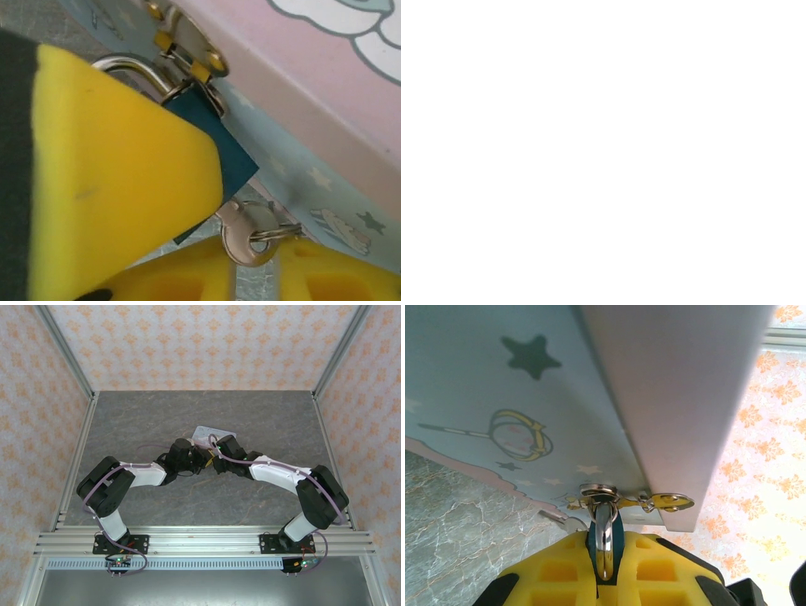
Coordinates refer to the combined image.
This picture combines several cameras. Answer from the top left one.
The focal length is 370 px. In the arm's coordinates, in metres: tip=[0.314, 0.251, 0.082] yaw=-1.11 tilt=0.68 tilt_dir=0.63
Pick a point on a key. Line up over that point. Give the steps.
Key: at (244, 234)
Going straight down, the gripper lands at: (256, 250)
Offset right in the image: about 0.000 m
Offset up in the image: about 0.006 m
Image right, in the arm's axes = (cos(yaw), sin(yaw)) = (cos(-1.11), sin(-1.11)) = (0.445, -0.896)
Image up, in the arm's axes = (-sin(yaw), cos(yaw)) = (0.896, 0.445)
Move = offset right * image right + offset up * image up = 0.000 * (0.445, -0.896) + 0.006 * (0.896, 0.445) = (0.005, 0.003) m
New position = tip + move = (0.314, 0.251) + (0.005, 0.003) = (0.319, 0.254) m
Distance to move = sqrt(0.005^2 + 0.003^2) = 0.006 m
Lined up to begin with (within 0.02 m)? 0.006 < 0.02, so yes
